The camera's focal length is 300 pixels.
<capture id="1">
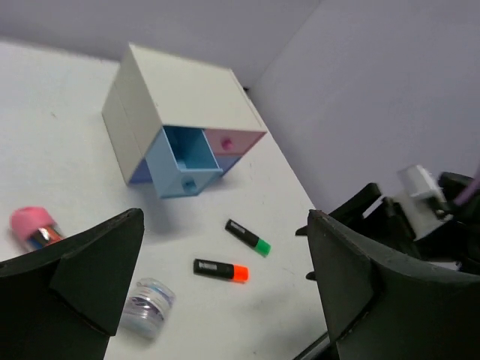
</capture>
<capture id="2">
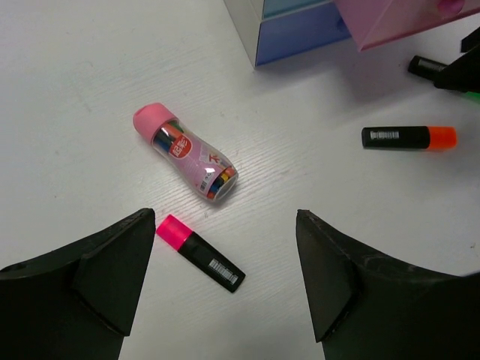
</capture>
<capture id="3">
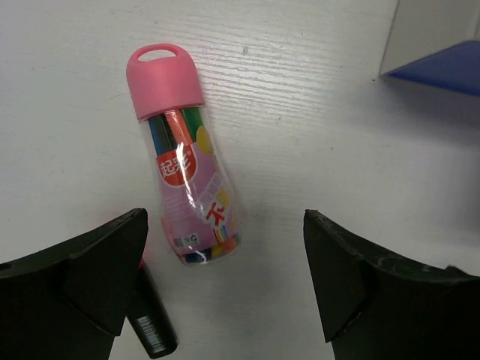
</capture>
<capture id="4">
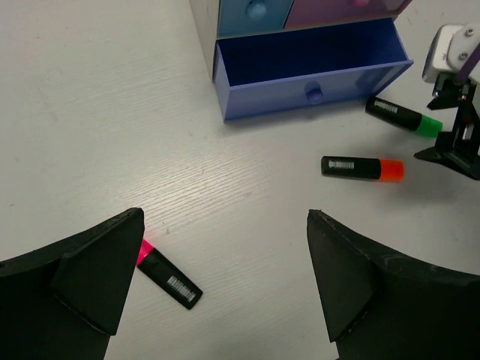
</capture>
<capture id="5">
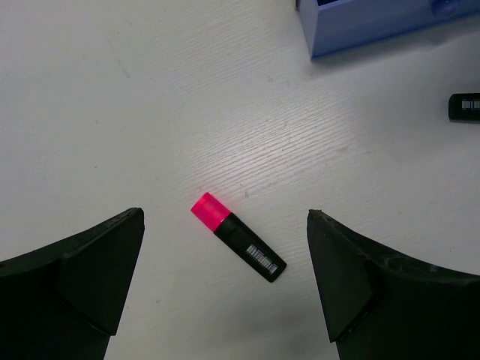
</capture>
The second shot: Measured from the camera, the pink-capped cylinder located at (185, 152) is 30.2 centimeters away.
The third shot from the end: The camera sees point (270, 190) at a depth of 21.3 centimeters.
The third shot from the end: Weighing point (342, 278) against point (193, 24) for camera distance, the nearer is point (342, 278).
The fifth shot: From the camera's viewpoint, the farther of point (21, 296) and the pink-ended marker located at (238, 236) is the pink-ended marker located at (238, 236).
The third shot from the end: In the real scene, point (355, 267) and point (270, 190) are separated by 13.1 centimeters, point to point.
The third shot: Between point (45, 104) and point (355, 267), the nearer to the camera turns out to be point (355, 267).
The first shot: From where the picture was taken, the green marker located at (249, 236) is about 59.1 centimeters away.
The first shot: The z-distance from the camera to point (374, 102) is 73.2 centimeters.
